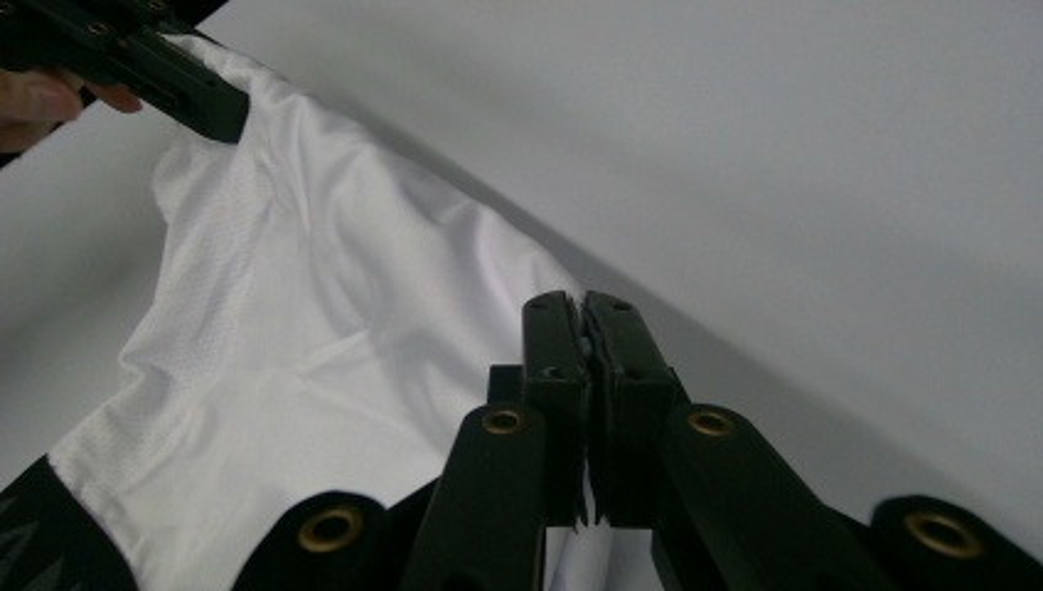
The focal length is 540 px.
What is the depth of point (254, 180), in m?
0.203
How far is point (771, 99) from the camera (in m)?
0.206
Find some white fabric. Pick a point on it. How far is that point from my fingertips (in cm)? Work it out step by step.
Where the fingertips would meet: pixel (562, 336), depth ≈ 11.2 cm
White fabric: pixel (350, 279), depth ≈ 18.6 cm
Ahead = object depth - fingertip depth = 18.6 - 11.2 = 7.4 cm
Right of the fingertips ≈ -6.8 cm
Down from the fingertips ≈ -1.4 cm
Straight-line distance = √(ahead² + right² + down²) = √(7.4² + (-6.8)² + (-1.4)²) = 10.1 cm
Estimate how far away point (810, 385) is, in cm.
14.9
